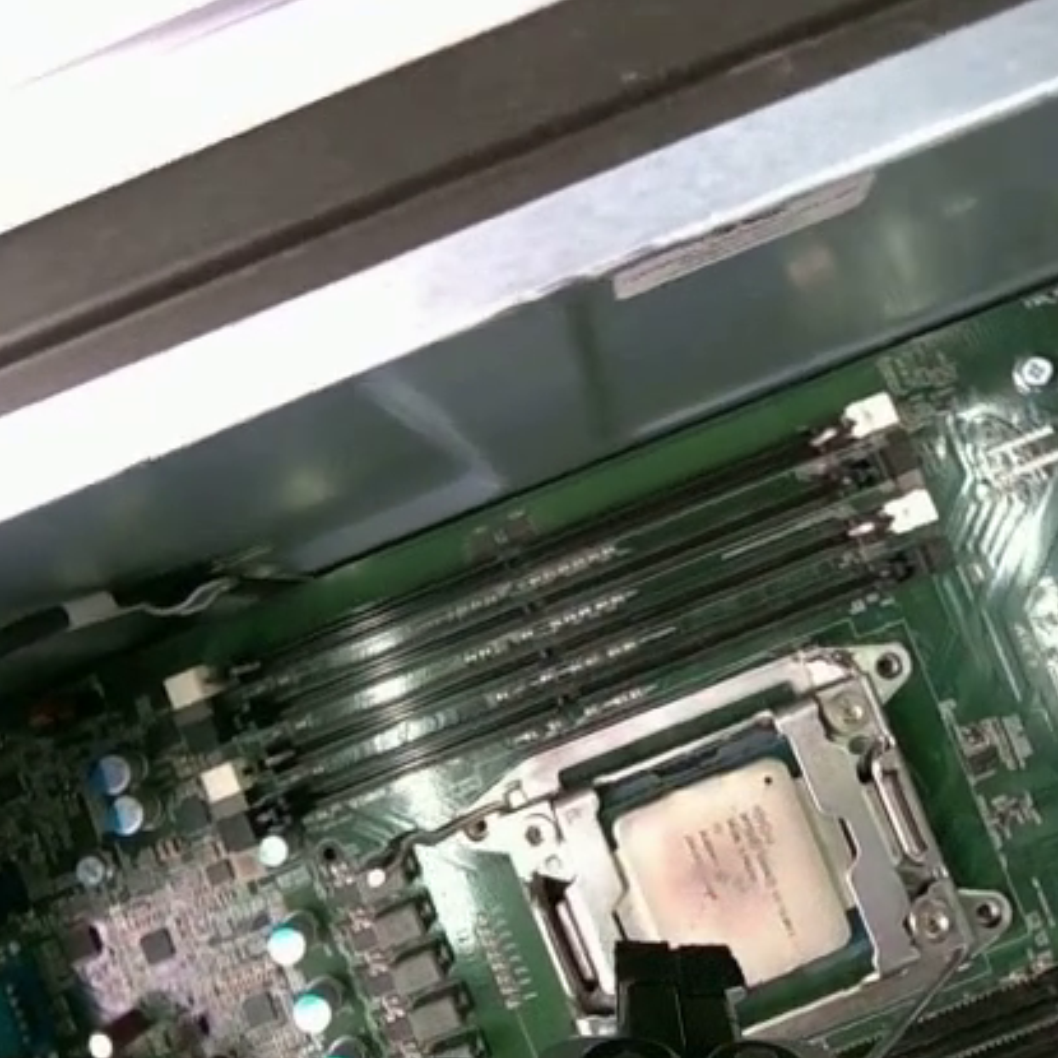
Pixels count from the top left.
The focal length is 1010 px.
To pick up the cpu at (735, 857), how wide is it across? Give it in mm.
Maybe 41 millimeters.

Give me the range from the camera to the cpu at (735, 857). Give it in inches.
About 8.1 inches.

